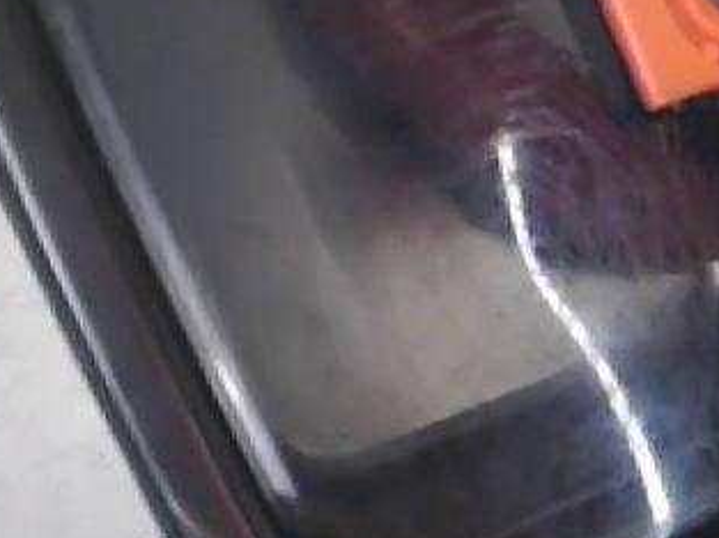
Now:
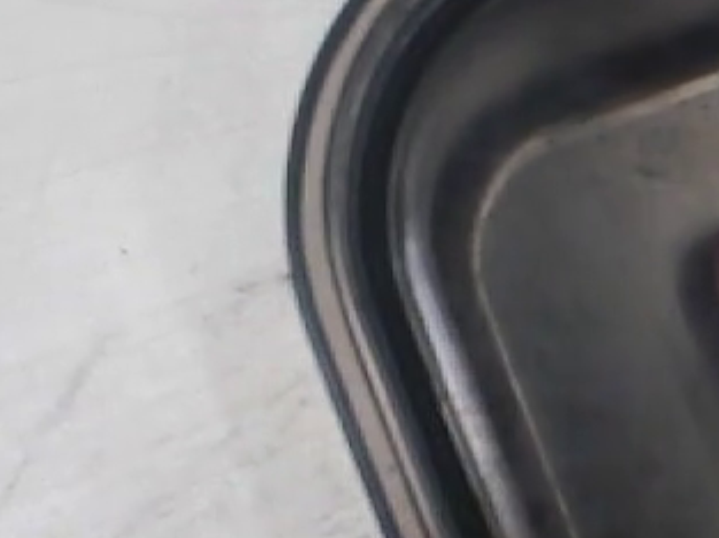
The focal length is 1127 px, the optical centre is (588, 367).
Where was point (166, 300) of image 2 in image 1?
out of view
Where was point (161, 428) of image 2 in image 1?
out of view
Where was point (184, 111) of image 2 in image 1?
out of view
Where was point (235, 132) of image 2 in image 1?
out of view
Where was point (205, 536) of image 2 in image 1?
out of view
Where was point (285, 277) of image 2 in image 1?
out of view
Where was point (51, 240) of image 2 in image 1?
out of view
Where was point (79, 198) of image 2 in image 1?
out of view
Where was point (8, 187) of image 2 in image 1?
out of view
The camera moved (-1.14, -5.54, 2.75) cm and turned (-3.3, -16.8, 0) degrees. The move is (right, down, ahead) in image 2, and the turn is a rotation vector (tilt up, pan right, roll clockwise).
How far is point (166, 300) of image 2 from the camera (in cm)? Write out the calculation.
Same point in image 1: out of view, so can't triangulate
Depth ~ 16.8 cm
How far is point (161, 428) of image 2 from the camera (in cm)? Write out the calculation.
Same point in image 1: out of view, so can't triangulate
Depth ~ 16.8 cm
